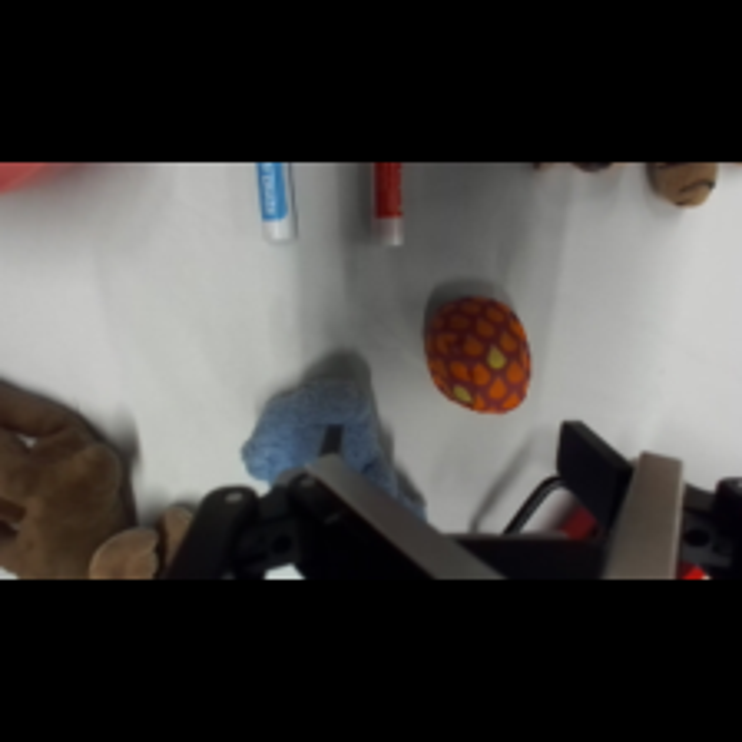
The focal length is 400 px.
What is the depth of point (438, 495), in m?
0.305
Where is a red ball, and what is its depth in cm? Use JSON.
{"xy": [478, 352], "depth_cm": 21.4}
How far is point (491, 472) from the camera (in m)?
0.299
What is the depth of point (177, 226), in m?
0.236
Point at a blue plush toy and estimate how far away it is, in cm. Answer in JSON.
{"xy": [313, 412], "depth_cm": 23.5}
